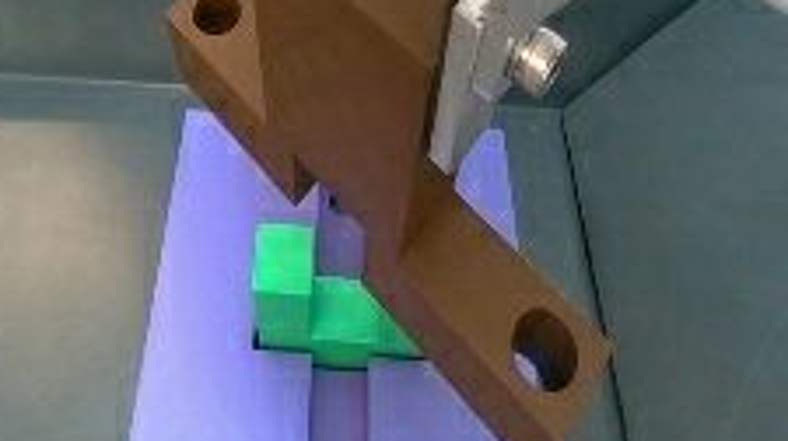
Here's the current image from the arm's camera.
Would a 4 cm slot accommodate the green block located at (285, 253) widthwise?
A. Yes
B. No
A.
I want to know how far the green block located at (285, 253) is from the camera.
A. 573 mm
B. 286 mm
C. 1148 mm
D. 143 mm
B.
